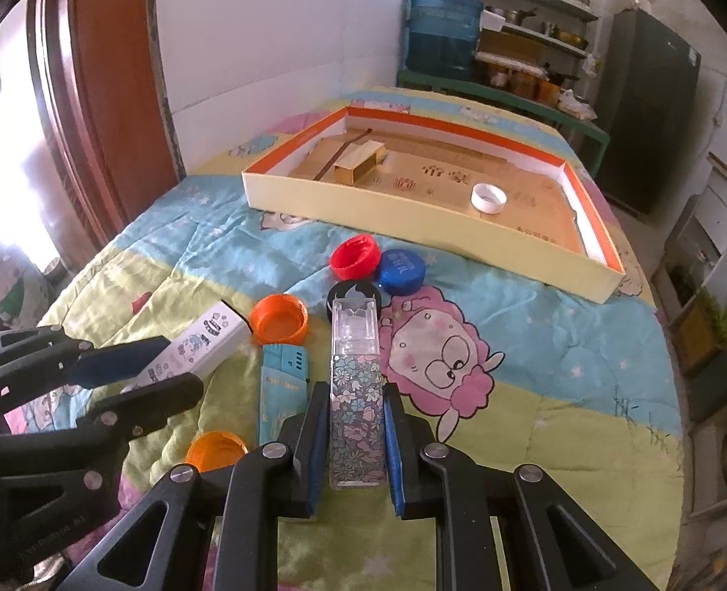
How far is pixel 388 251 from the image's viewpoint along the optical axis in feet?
0.607

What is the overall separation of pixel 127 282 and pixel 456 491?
9.33 inches

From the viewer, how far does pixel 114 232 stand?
0.260m

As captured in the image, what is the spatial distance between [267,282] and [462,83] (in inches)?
42.06

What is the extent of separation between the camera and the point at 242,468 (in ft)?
0.219

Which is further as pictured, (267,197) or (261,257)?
(267,197)

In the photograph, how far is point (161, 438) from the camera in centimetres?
11.4

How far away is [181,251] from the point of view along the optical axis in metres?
0.201

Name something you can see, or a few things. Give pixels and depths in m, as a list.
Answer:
- floral lighter (355, 394): 0.107 m
- tray (428, 209): 0.189 m

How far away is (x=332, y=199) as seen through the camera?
0.207 metres

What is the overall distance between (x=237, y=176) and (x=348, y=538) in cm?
31.1

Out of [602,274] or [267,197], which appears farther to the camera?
[267,197]

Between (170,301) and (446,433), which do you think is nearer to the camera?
(446,433)

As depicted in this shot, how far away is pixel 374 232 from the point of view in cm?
21.7

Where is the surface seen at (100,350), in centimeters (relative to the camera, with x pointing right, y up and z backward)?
(-12.1, -2.3, -10.1)

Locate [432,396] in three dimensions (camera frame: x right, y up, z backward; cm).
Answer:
(3.3, -4.8, -13.8)

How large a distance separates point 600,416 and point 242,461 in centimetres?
18.1

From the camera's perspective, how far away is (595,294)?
7.12 inches
